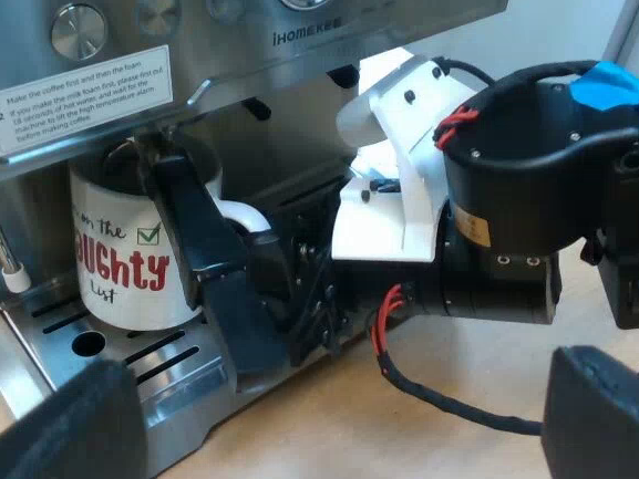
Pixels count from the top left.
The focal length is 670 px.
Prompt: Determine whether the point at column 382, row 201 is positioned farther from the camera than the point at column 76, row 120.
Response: yes

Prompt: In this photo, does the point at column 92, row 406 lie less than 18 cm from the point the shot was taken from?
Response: yes

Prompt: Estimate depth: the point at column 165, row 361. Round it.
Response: 39 cm

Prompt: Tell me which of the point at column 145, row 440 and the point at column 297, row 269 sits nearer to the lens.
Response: the point at column 145, row 440

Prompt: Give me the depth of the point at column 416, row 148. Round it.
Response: 30 cm

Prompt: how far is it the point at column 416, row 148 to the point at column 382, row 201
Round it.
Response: 4 cm

